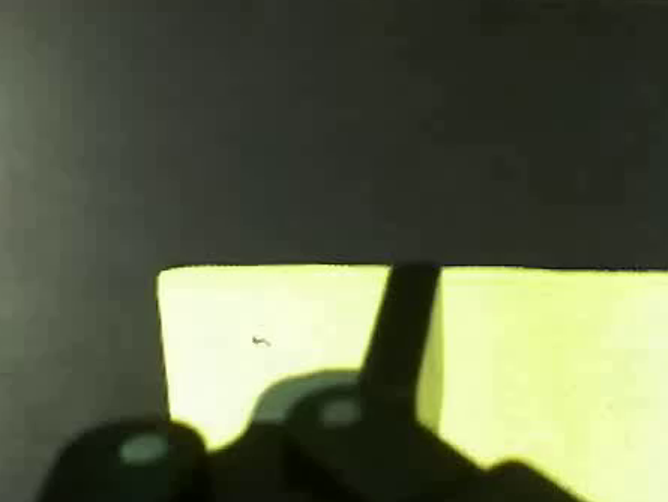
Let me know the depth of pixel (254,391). ~0.532 metres.
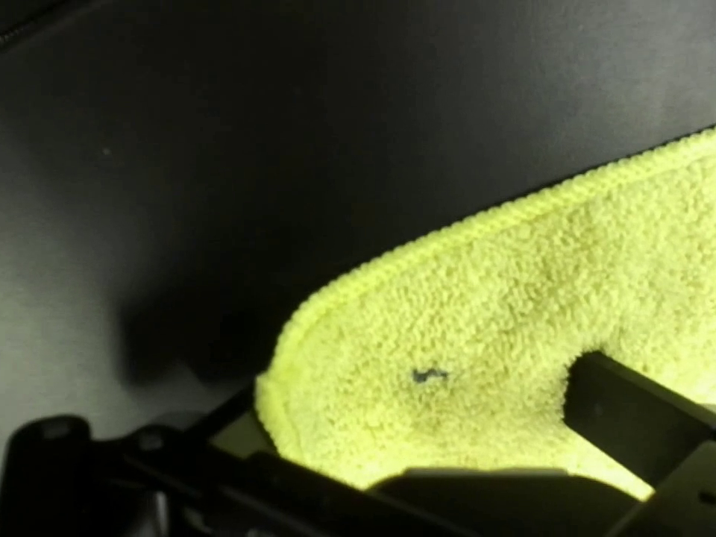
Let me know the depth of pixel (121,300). ~0.124 metres.
